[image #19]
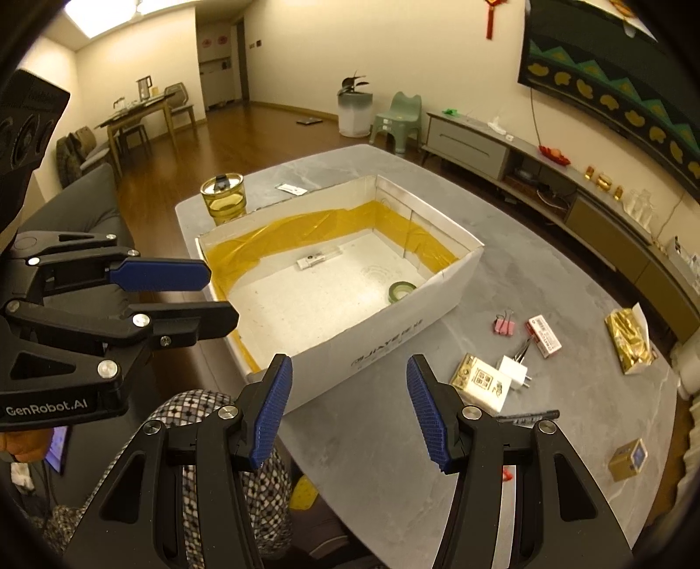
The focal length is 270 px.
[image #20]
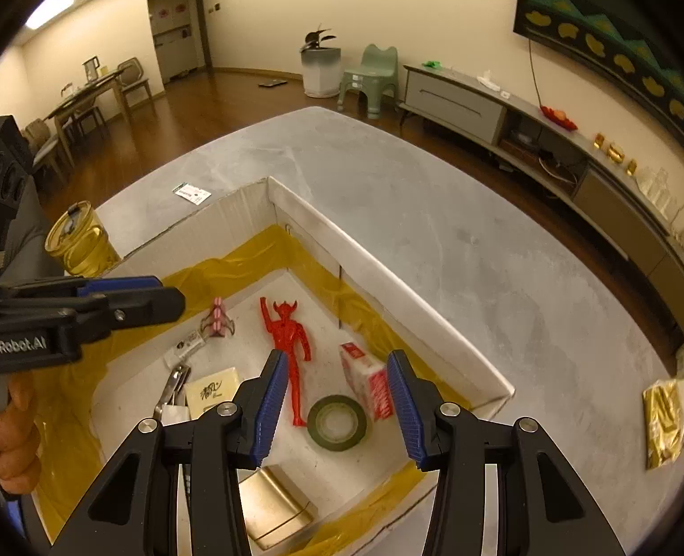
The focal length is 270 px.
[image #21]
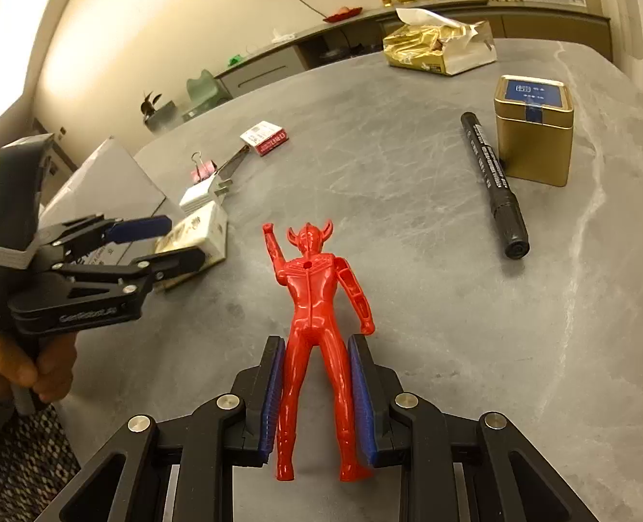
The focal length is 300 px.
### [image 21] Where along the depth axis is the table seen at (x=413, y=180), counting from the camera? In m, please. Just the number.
0.18

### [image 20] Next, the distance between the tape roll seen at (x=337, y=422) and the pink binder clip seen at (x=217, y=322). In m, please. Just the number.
0.14

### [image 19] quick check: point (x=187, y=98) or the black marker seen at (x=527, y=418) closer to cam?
black marker seen at (x=527, y=418)

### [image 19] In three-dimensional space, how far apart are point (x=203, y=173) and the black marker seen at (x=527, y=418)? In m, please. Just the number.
2.48

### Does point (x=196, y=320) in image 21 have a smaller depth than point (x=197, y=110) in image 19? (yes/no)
Yes.

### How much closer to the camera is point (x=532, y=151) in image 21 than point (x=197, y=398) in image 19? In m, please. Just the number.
0.10

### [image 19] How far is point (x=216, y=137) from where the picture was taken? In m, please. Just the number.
2.69

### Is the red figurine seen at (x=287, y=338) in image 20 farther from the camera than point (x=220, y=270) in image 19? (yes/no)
No.

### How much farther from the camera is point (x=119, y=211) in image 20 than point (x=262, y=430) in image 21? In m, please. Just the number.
0.30

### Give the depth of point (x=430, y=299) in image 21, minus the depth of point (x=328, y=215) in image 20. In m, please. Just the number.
-0.21

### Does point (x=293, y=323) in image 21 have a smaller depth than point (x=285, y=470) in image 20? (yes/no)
Yes.

